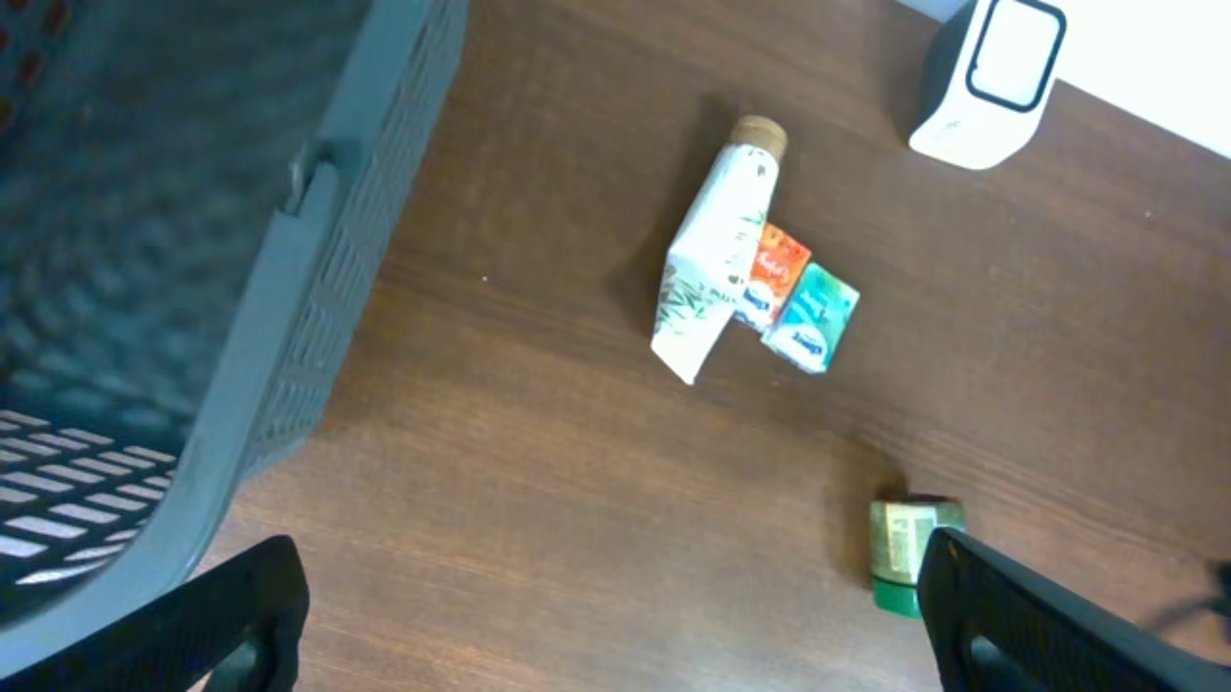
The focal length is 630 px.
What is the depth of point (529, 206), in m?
0.487
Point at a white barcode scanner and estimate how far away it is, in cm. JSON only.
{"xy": [989, 66], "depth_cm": 51.2}
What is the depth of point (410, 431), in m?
0.445
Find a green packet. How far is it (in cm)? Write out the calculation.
Pixel: (810, 327)
Edge pixels: (790, 359), (839, 281)
Apparent size = sqrt((839 - 790)**2 + (359 - 281)**2) = 92 px
Real size ~ 7.6 cm
Depth = focal length * real size / apparent size = 630 * 7.6 / 92 = 52.0 cm
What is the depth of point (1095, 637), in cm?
6.3
